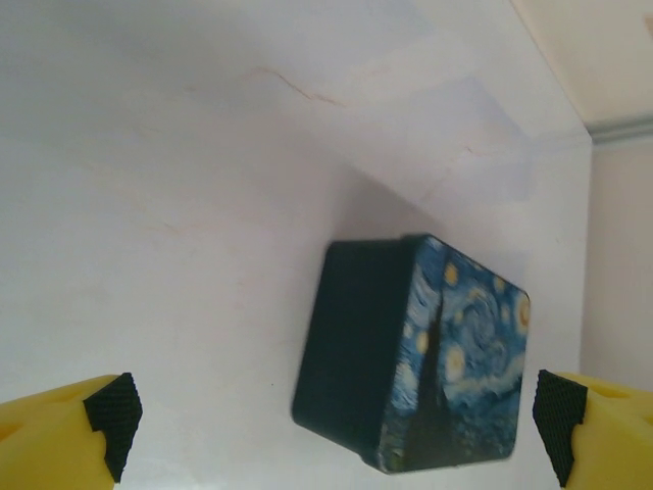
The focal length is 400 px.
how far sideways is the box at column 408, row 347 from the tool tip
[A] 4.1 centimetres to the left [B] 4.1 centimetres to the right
B
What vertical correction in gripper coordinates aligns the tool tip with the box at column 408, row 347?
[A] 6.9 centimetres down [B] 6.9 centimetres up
A
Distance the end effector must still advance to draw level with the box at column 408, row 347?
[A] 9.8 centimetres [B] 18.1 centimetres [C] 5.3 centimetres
A
